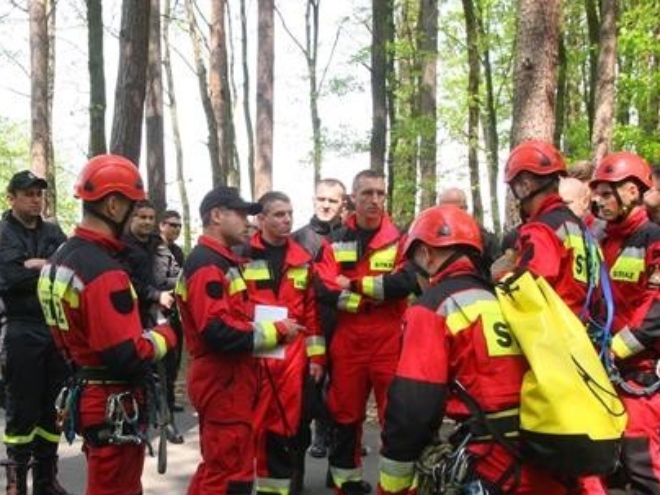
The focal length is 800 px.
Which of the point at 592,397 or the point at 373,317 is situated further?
the point at 373,317

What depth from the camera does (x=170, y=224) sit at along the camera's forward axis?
392 inches

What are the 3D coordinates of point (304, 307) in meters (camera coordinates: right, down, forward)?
(-0.20, 0.46, 6.02)

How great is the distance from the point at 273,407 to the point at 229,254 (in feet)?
4.37

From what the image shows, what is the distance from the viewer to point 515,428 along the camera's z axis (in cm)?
311

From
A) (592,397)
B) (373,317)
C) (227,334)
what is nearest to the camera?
(592,397)

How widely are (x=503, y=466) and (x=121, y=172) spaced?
2397 millimetres

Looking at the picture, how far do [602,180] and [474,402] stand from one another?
8.85 ft

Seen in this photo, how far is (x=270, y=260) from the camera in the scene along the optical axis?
5.97 metres

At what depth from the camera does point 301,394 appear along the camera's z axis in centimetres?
585

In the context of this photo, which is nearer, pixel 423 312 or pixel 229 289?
pixel 423 312

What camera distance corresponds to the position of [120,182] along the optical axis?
13.5ft

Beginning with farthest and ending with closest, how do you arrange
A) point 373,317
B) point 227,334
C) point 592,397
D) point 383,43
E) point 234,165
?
1. point 234,165
2. point 383,43
3. point 373,317
4. point 227,334
5. point 592,397

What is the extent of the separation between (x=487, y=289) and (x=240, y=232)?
1.89 metres

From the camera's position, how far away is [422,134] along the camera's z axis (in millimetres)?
16821

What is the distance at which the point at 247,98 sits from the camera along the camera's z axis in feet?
109

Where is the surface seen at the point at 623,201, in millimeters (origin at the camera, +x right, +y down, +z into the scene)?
(1821, -271, 5395)

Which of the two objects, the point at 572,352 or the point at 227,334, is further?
the point at 227,334

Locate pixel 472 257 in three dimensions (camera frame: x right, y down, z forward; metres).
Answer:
(0.58, 0.05, 3.43)

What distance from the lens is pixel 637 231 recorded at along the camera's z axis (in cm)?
542

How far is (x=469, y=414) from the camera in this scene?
3279 mm

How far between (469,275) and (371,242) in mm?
2920

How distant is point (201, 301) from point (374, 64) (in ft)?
40.1
